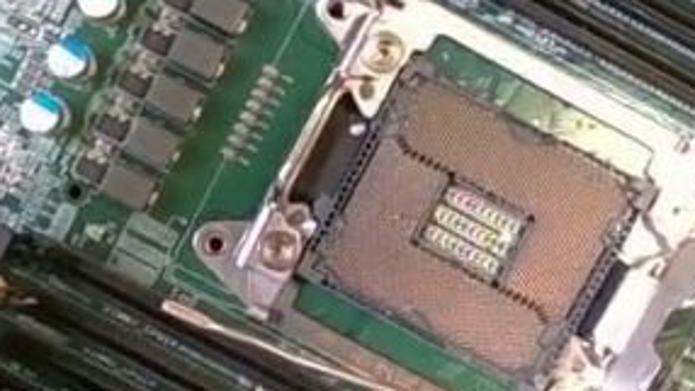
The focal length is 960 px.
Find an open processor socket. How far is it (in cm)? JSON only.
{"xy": [467, 224], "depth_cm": 20.5}
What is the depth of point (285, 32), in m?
0.203
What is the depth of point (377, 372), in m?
0.209
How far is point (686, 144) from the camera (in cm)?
19.9
